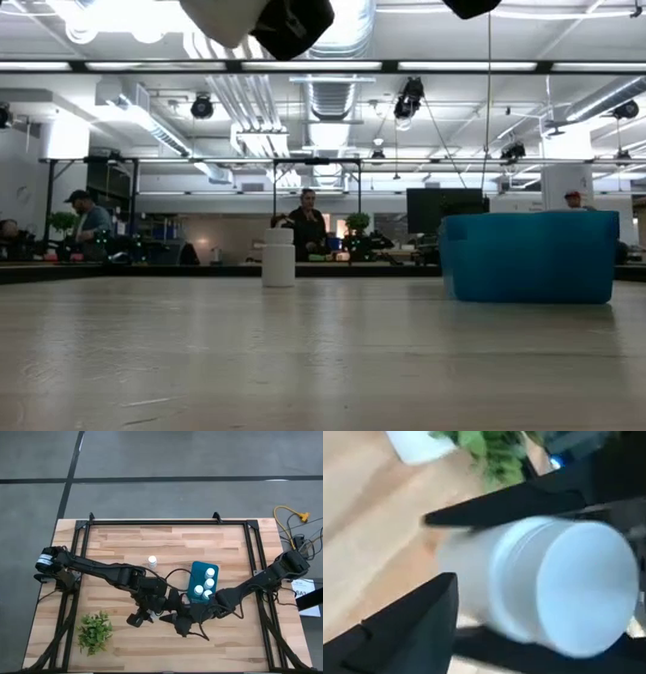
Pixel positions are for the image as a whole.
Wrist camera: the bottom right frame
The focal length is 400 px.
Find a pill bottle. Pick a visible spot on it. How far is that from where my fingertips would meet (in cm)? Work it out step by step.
Where the fingertips would meet: at (561, 593), depth ≈ 10.9 cm
Pill bottle: at (545, 583), depth ≈ 10.5 cm
Forward = object depth - fingertip depth = 10.5 - 10.9 = -0.4 cm
Right of the fingertips ≈ -0.5 cm
Down from the fingertips ≈ -0.3 cm
Straight-line distance = √(forward² + right² + down²) = √((-0.4)² + (-0.5)² + (-0.3)²) = 0.7 cm
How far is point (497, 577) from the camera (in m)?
0.117
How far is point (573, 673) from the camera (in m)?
0.118
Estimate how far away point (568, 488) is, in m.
0.124
